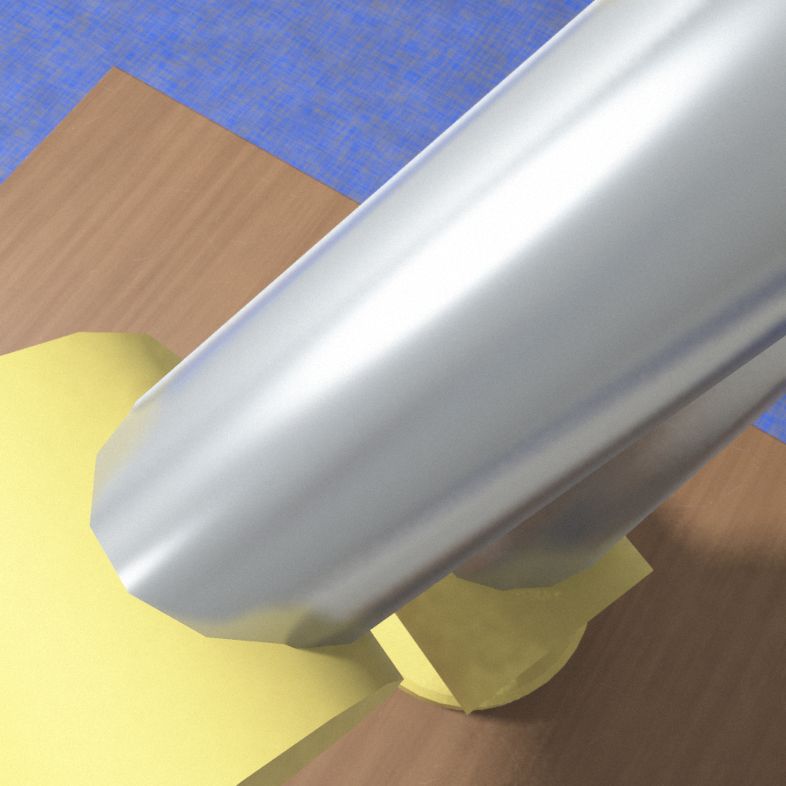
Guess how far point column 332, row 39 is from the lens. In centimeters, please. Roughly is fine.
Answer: About 141 cm.
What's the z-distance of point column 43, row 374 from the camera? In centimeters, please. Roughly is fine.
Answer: Maybe 20 cm.
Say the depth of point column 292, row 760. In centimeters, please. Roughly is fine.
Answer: The camera is 20 cm from point column 292, row 760.
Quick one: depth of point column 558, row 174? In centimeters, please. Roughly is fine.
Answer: Point column 558, row 174 sits about 15 cm away.
